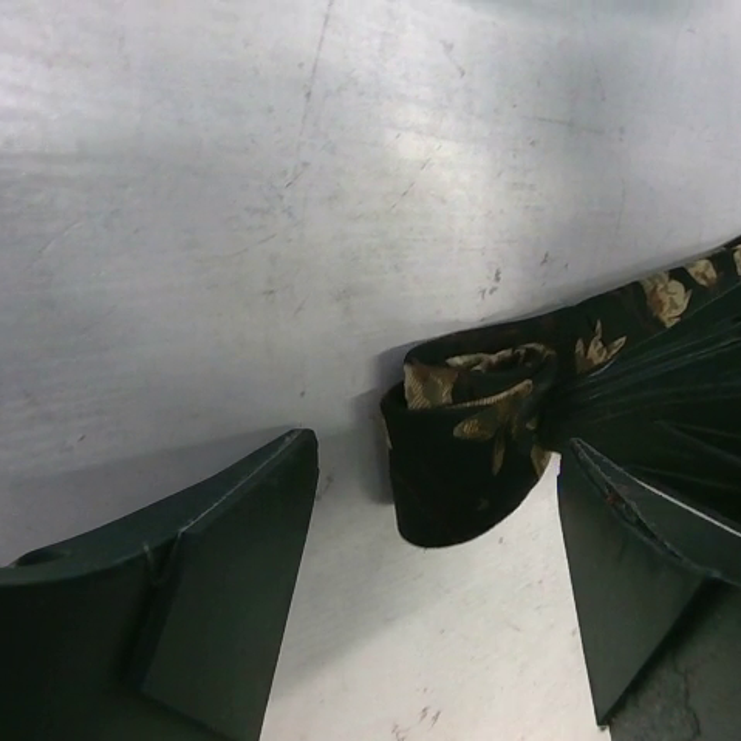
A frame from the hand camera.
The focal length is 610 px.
- side shift to align with the fabric at (x=469, y=447): 0.9 cm to the right
